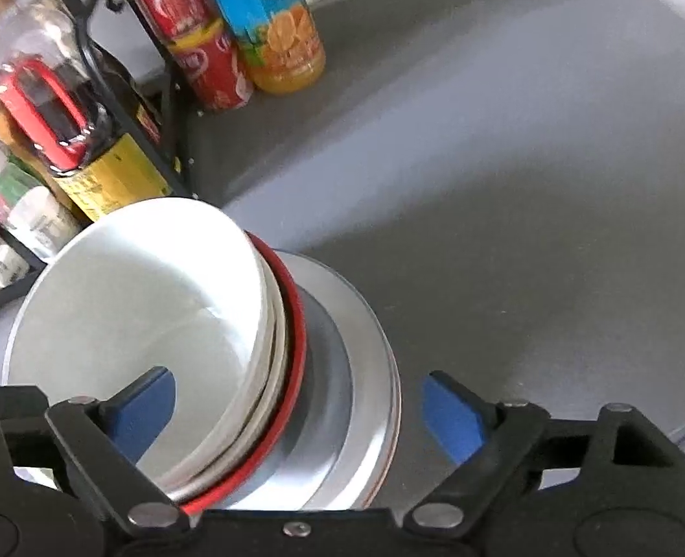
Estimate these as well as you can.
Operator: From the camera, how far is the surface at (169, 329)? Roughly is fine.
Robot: About 0.26 meters.
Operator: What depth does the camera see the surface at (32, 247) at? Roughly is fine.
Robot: It's about 0.39 meters away.
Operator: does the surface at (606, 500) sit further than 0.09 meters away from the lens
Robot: no
